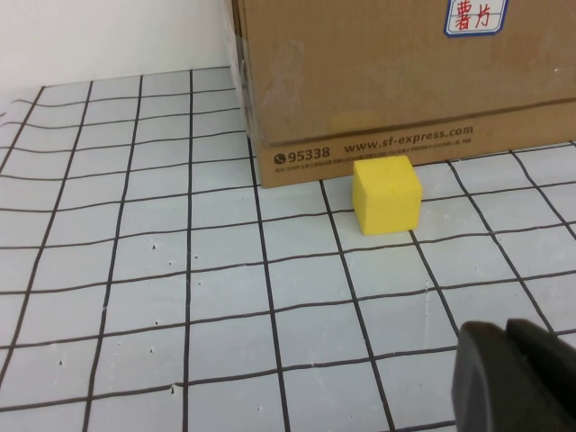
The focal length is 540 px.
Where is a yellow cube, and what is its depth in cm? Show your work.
Position in the image: (386, 193)
Edge pixels: (382, 158), (391, 232)
Size in pixels = √((391 − 382)² + (232 − 158)²) = 75 px
True size ≈ 5.1 cm
Depth = focal length × true size ÷ size in pixels = 540 × 5.1 ÷ 75 = 36.7 cm
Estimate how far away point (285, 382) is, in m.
0.29
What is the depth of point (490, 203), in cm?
39.0
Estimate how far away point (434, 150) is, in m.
0.42
